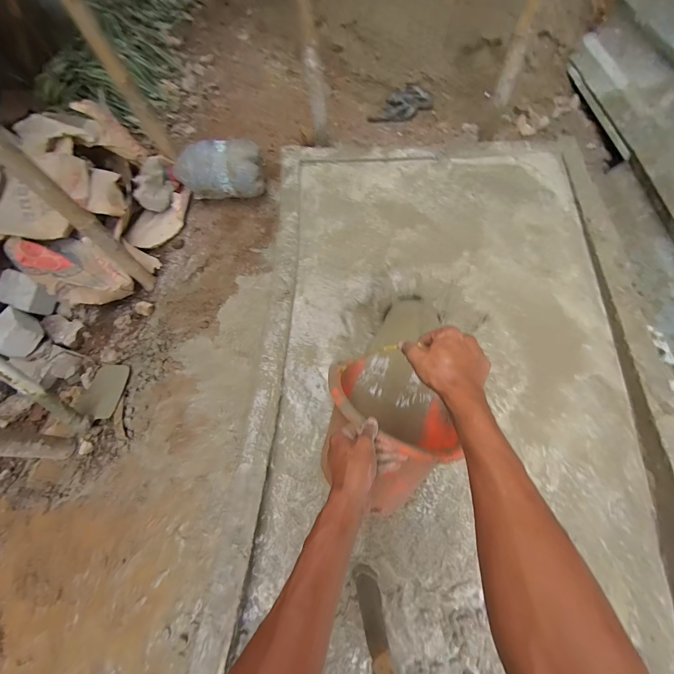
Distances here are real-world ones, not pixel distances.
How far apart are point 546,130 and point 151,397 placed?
238.3cm

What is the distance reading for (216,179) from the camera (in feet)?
5.069

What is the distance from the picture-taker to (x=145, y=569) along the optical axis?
1.005 m

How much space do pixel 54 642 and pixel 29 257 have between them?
1327 millimetres

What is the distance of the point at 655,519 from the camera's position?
81.6 centimetres

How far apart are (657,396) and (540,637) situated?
0.977 meters

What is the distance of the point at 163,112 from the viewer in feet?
7.258

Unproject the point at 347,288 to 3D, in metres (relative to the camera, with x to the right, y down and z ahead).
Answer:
(0.038, -0.177, 1.170)

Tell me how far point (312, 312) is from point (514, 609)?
99.1 cm

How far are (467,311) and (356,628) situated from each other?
3.167 feet

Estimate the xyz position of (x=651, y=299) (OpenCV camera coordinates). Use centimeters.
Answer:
(114.9, -13.8, 117.2)

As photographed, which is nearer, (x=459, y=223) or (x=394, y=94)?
(x=459, y=223)

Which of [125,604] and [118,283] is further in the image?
[118,283]

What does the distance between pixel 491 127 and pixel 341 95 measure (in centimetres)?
103.2

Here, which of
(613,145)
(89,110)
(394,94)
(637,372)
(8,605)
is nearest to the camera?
(637,372)

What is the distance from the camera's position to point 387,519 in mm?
888

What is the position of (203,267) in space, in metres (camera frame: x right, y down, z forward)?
(-0.644, -0.334, 1.543)

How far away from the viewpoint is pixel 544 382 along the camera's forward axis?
0.966 meters

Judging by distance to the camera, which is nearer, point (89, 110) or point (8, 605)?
point (8, 605)

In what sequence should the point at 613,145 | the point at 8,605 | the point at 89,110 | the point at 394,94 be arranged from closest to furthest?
the point at 8,605, the point at 89,110, the point at 613,145, the point at 394,94

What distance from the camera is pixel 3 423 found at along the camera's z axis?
129.5cm

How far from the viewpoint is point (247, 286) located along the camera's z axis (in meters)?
1.453

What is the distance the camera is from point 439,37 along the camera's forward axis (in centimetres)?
198.7
